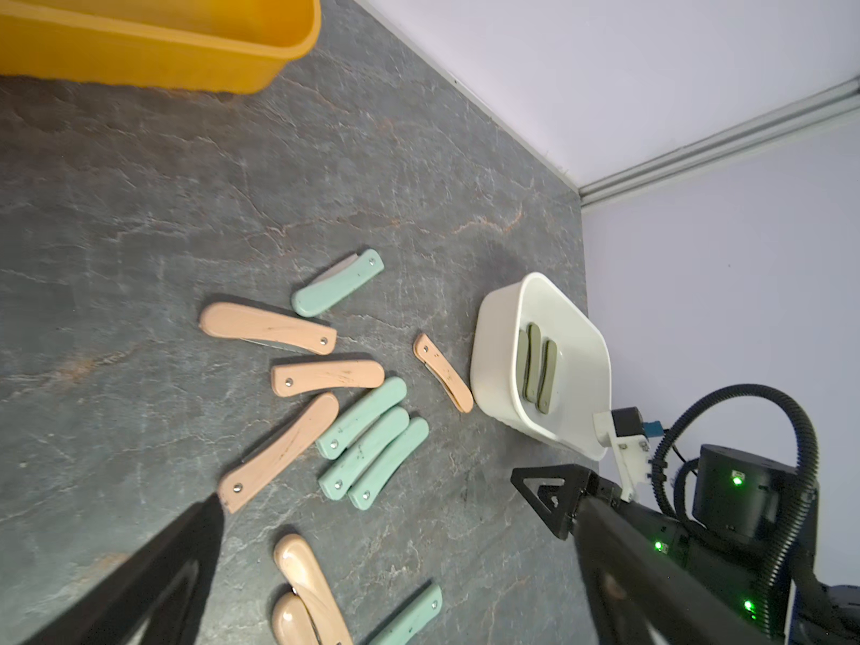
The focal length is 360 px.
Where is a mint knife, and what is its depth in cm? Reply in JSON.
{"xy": [337, 480], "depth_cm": 28.0}
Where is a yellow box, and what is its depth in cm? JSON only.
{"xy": [219, 45], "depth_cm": 20.6}
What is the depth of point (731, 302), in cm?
56.6
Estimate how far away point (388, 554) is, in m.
0.313
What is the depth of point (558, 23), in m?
0.429
